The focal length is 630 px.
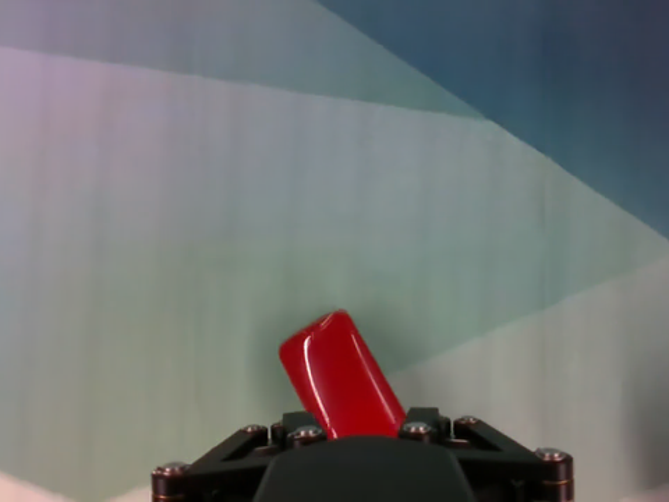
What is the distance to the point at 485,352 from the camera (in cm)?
37.2

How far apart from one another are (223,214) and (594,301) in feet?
0.752

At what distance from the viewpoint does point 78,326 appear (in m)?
0.393

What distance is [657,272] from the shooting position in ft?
1.197

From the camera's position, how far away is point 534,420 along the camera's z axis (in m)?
0.368

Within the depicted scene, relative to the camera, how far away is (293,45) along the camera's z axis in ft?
1.274

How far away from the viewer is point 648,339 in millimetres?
364

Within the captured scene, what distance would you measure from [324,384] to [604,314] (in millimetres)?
171

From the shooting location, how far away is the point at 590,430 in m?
0.365

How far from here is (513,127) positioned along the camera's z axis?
37.5 centimetres

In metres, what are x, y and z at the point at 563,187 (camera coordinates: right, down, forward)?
(0.137, -0.038, 0.371)

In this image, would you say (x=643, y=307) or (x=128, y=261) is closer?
(x=643, y=307)

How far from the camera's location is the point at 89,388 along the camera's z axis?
39.1 cm

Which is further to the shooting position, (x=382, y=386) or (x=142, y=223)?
(x=142, y=223)

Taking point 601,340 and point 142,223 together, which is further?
point 142,223

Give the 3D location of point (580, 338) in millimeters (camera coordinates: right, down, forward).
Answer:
(146, 52, 367)

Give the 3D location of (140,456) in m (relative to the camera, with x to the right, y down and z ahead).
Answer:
(-0.117, 0.124, 0.387)

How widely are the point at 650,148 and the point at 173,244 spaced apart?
292 millimetres

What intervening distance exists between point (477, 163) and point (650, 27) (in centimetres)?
13.0

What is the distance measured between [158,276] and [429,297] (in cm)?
16.6

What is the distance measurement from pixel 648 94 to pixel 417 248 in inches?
6.50
